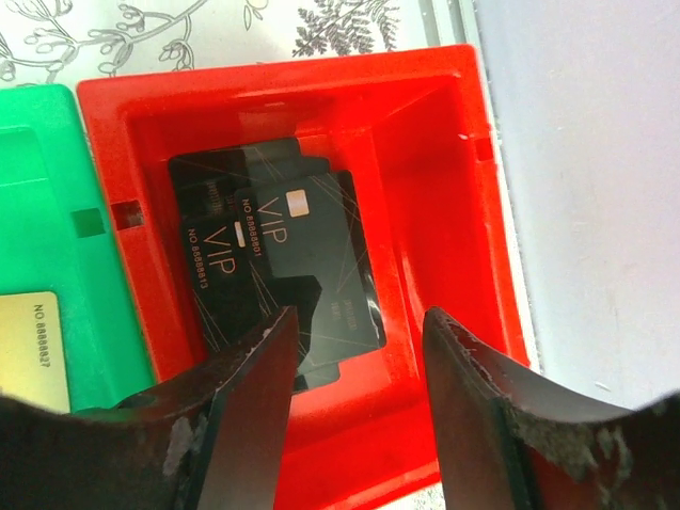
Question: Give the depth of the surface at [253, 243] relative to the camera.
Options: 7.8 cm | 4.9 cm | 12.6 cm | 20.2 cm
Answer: 20.2 cm

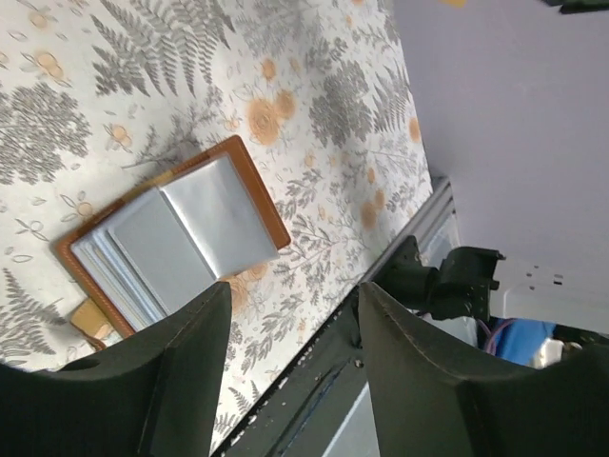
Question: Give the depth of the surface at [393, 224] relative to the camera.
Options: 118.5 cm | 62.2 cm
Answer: 62.2 cm

